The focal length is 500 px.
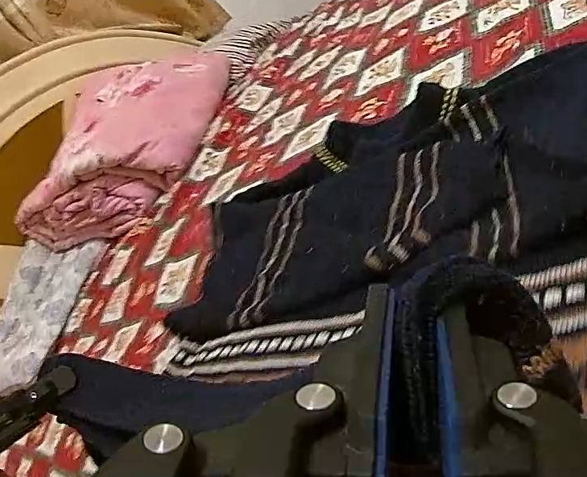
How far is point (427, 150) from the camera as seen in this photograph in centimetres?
40.1

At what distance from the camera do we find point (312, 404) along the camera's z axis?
3.16 inches

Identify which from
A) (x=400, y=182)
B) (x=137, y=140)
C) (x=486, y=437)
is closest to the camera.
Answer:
(x=486, y=437)

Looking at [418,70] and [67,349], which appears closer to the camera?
[418,70]

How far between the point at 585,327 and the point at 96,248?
3.416 feet

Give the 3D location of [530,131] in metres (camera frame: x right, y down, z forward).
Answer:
(0.166, -0.074, 0.315)

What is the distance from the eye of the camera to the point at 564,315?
0.230 m

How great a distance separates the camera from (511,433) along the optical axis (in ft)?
0.232

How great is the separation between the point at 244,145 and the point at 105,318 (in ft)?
1.266

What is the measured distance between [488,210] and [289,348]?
18.7cm

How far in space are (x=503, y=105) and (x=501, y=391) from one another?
0.339 metres

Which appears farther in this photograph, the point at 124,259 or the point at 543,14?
the point at 124,259

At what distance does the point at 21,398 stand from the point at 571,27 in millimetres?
567

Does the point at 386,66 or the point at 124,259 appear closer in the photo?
the point at 386,66

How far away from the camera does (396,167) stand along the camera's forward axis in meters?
0.422

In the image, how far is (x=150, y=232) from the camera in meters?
0.868

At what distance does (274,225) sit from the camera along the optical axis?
501 mm

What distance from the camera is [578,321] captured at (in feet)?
0.720

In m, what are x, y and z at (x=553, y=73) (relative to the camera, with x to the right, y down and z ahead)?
(0.195, -0.124, 0.322)

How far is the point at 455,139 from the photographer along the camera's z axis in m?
0.387

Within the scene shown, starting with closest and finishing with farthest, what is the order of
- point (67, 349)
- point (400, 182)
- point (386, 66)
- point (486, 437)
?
1. point (486, 437)
2. point (400, 182)
3. point (386, 66)
4. point (67, 349)

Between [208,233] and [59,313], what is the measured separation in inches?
18.99

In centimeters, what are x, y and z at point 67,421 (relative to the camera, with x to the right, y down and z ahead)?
(-17.1, 13.5, 32.0)
